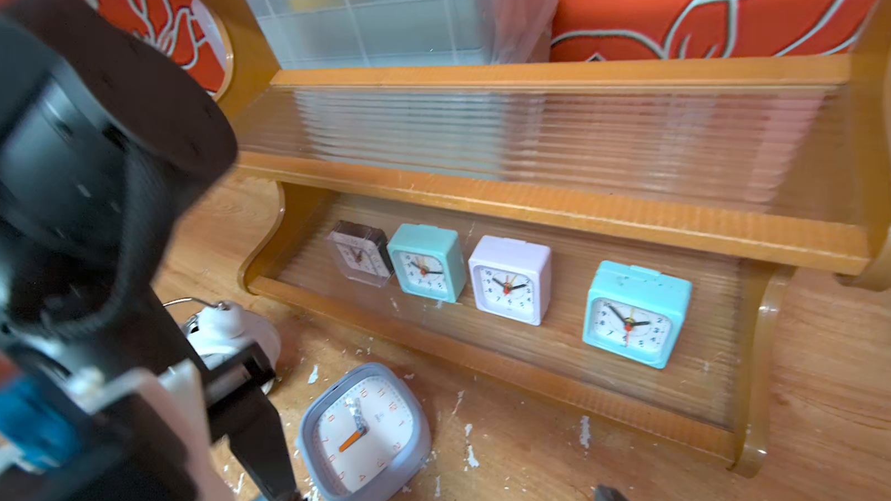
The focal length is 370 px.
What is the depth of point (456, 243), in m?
0.33
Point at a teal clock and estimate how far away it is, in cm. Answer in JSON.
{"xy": [639, 300], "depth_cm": 24.9}
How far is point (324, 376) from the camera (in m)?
0.37
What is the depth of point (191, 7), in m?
0.64
